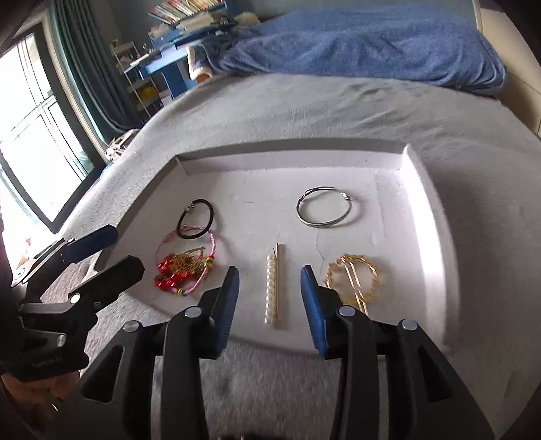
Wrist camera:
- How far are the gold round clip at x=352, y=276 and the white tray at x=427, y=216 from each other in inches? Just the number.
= 3.1
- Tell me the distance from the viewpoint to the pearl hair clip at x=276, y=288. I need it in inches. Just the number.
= 5.8
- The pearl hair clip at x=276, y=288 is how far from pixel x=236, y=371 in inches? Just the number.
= 2.6
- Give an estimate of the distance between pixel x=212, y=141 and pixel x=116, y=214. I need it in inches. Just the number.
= 8.3
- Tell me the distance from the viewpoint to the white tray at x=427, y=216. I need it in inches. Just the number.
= 5.2
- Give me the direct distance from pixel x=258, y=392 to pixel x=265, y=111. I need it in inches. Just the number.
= 17.4
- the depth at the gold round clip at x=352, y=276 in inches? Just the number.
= 5.3
